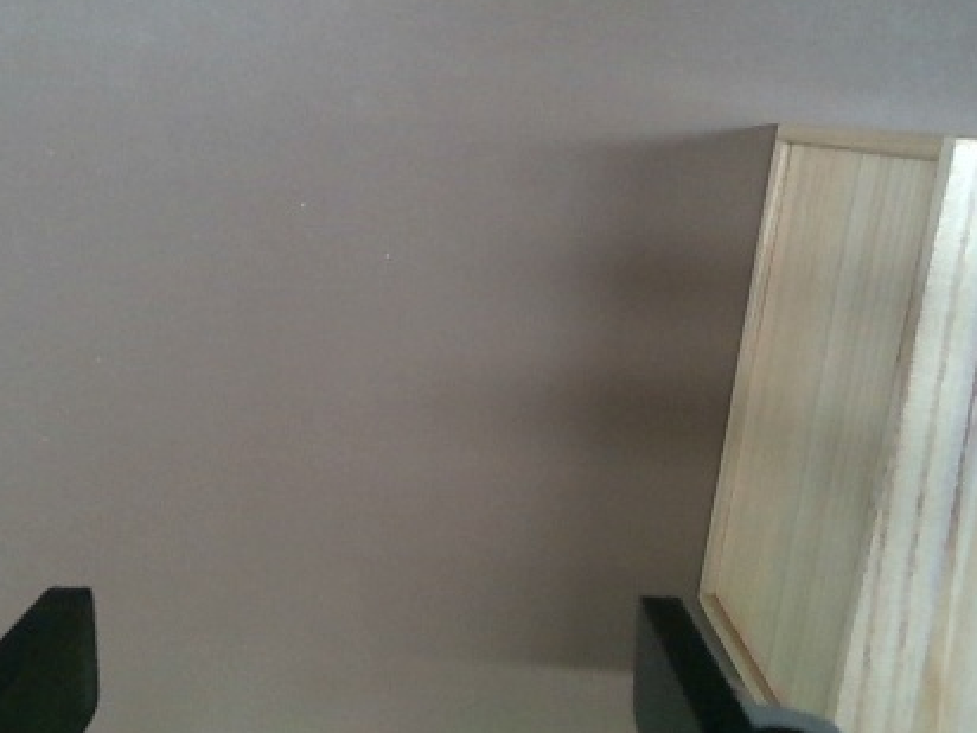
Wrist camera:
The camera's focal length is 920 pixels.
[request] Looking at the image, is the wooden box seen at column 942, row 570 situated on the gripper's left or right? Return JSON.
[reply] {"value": "right"}
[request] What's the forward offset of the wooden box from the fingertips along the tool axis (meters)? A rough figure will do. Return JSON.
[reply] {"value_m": 0.27}
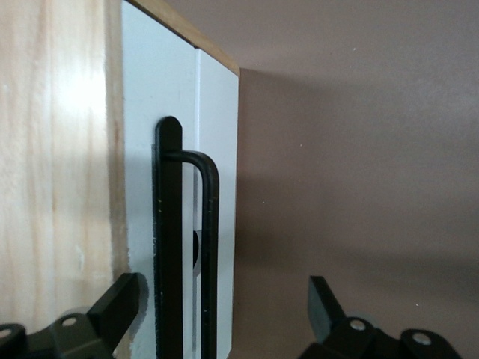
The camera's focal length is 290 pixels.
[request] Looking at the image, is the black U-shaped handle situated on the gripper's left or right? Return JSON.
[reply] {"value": "left"}
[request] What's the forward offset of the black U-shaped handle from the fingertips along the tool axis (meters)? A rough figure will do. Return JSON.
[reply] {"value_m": 0.02}
